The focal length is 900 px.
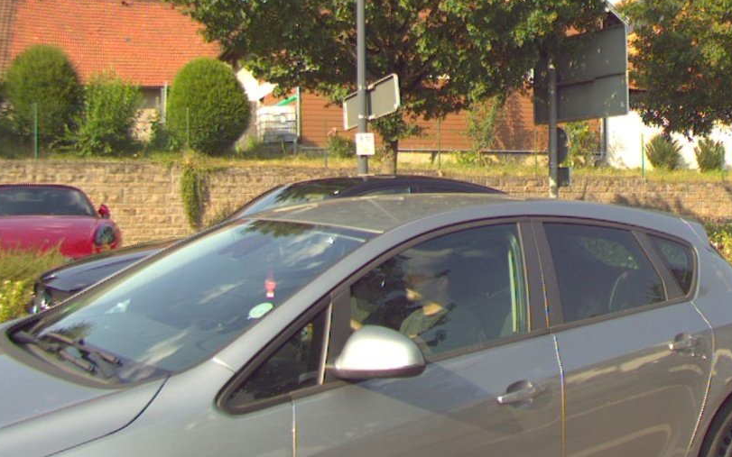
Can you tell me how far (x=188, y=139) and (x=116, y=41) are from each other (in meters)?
19.5

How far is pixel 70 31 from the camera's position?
4098 centimetres

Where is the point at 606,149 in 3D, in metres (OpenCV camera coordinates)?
(8.01, -2.54, 29.00)

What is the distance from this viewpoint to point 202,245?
3818 millimetres

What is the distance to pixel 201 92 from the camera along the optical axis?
22.9m

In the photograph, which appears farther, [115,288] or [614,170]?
[614,170]

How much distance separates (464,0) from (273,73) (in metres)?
3.41

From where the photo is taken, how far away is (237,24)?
13.7 meters

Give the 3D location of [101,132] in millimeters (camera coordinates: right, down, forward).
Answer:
(-6239, -2228, 22412)

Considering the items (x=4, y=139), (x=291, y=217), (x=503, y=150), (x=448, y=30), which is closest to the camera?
(x=291, y=217)

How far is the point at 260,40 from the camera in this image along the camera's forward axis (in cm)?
1538

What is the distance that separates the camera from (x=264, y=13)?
14526 millimetres

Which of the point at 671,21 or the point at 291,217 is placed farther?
the point at 671,21

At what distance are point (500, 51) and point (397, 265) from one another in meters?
10.3

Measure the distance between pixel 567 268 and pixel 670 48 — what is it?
576 inches

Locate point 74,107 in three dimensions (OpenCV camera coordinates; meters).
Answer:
(-6.92, -2.84, 22.62)

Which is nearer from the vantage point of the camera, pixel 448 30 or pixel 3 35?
pixel 448 30

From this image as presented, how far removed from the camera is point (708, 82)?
1769cm

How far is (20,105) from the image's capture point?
22120mm

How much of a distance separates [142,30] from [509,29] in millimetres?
32934

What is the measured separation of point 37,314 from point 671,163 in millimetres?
27987

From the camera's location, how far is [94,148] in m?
22.6

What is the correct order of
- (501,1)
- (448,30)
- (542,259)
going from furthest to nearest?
(448,30)
(501,1)
(542,259)
